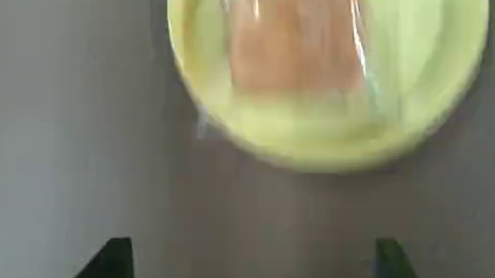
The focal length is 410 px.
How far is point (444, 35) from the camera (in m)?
0.243
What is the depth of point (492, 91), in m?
0.249
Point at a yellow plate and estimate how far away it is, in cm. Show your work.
Position in the image: (446, 11)
Opposite edges: (167, 11), (488, 11)
Span in the image = 488 - 167 = 321 px
Physical span ≈ 18.9 cm
Distance from the camera = focal length * physical span / span in the image = 410 * 18.9 / 321 = 24.1 cm
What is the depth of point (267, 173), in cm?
26.7
